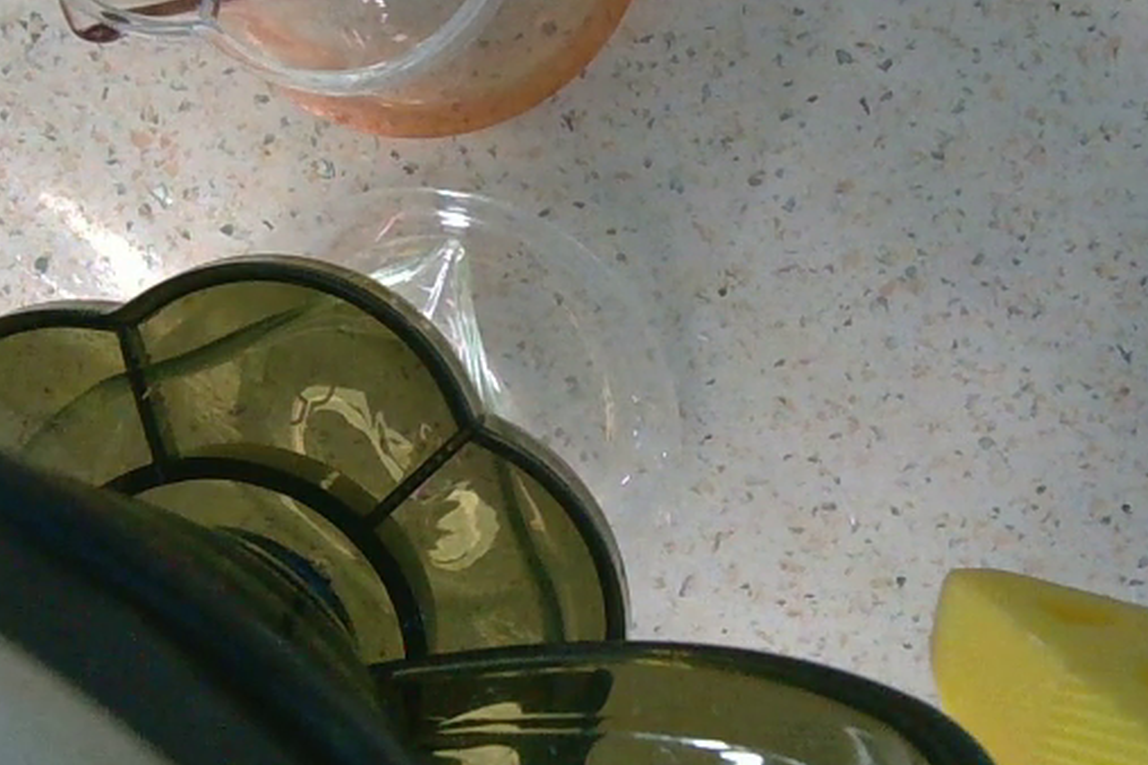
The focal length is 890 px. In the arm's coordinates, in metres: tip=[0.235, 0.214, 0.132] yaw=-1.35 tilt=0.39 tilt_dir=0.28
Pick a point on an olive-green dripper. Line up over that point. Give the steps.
Olive-green dripper: at (270, 401)
Going straight down, the gripper lands at: (596, 616)
Offset right in the picture: about -0.037 m
Offset up in the picture: about 0.021 m
Picture right, in the arm's axes = (cos(yaw), sin(yaw)) = (cos(-1.35), sin(-1.35)) = (0.219, -0.976)
Picture up, in the arm's axes = (-sin(yaw), cos(yaw)) = (0.976, 0.219)
Move = offset right * picture right + offset up * picture up = -0.037 * (0.219, -0.976) + 0.021 * (0.976, 0.219) = (0.012, 0.041) m
Target = tip + move = (0.235, 0.214) + (0.012, 0.041) = (0.247, 0.255) m
Distance to move = sqrt(0.012^2 + 0.041^2) = 0.043 m
Lined up before the move (within 0.02 m)? 0.043 >= 0.02, so no
